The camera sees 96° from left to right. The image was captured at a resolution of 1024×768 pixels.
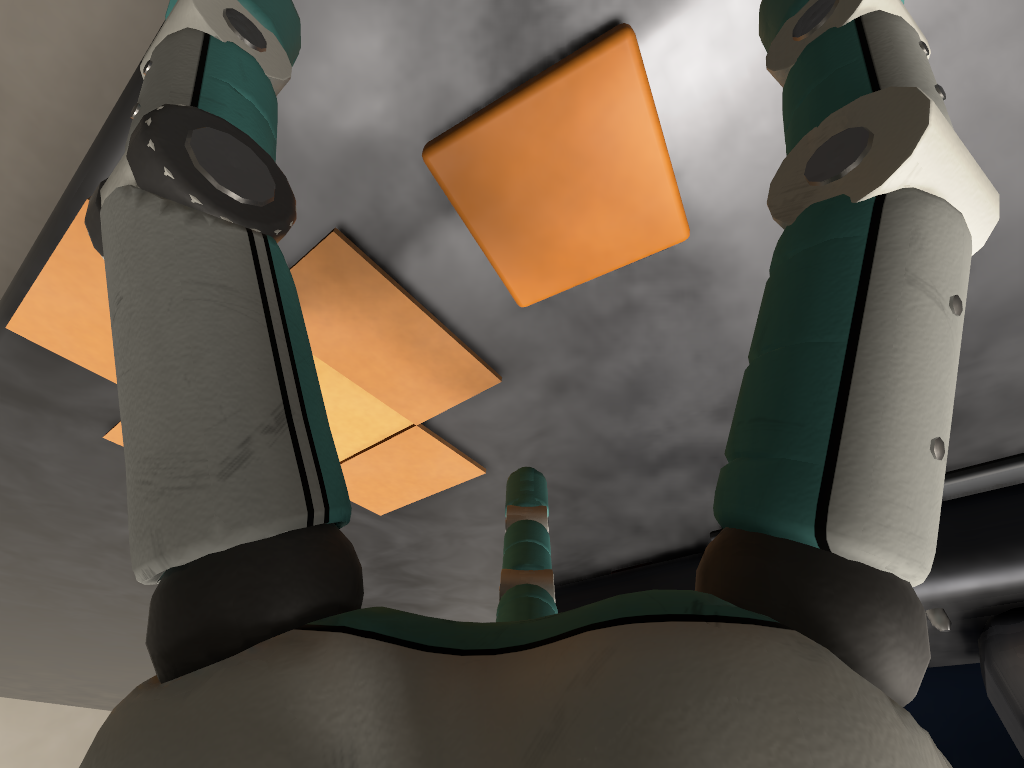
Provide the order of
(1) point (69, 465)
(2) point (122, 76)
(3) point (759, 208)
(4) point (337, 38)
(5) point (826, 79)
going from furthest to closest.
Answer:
1. (2) point (122, 76)
2. (1) point (69, 465)
3. (3) point (759, 208)
4. (4) point (337, 38)
5. (5) point (826, 79)

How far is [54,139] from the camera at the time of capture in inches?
37.96

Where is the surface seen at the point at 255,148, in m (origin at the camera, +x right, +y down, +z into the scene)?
(-0.034, -0.032, 0.061)

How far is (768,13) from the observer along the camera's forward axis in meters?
0.082

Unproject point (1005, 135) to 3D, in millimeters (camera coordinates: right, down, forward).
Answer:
(156, -79, 145)

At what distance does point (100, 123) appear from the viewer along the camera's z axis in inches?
36.97

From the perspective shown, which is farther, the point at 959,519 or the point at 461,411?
the point at 959,519

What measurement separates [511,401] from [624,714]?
21.6 cm

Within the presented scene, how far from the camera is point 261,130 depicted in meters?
0.065

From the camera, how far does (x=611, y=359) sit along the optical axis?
8.70 inches

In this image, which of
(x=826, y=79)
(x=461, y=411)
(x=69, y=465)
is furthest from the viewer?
(x=69, y=465)

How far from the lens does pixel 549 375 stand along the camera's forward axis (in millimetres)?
230

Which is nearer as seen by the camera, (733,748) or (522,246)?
(733,748)

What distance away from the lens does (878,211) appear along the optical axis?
0.048 m

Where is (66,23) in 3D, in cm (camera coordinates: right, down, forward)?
(-79.6, -64.4, 81.8)

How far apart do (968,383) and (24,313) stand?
1.451ft

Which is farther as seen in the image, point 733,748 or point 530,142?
point 530,142

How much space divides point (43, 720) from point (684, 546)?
3.127 metres

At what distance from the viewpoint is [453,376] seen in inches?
8.81

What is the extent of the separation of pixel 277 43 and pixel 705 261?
155 mm

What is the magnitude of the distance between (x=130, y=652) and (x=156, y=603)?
940 millimetres

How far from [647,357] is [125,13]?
45.02 inches

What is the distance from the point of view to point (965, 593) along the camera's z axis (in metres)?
0.275
